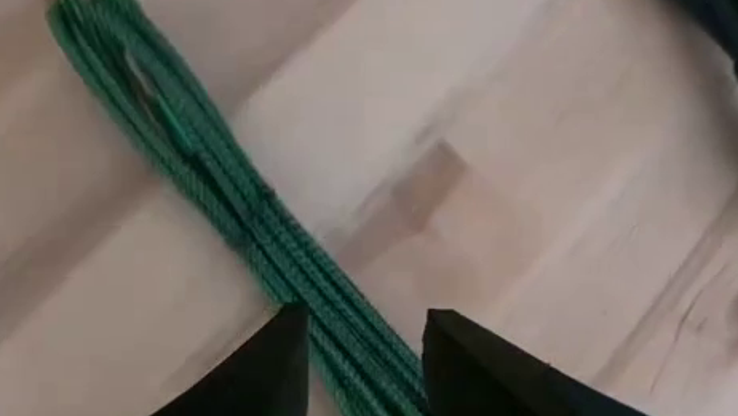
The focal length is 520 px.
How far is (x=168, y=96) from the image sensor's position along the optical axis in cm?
12.0

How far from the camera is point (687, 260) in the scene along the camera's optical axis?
0.167 m

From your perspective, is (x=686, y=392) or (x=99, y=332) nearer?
(x=99, y=332)

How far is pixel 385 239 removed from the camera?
14.3 centimetres

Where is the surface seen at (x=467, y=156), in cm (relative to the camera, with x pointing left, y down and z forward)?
(-2.7, -1.5, 15.1)

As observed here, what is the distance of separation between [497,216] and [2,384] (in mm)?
136

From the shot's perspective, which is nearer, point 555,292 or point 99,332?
point 99,332

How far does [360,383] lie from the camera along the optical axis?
0.128 metres

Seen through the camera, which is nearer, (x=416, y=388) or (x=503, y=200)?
(x=416, y=388)

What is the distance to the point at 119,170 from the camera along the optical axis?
0.126 m

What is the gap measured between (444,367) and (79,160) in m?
0.100

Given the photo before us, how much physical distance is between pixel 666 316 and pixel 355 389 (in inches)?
3.95

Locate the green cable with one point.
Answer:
(242, 224)

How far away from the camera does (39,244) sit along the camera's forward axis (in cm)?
12.0

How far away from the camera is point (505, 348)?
83 mm

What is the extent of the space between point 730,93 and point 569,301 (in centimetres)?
8.8

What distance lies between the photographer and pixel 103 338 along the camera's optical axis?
12.1 centimetres

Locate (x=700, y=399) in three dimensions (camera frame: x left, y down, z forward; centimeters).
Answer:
(-10.0, 5.8, 16.3)
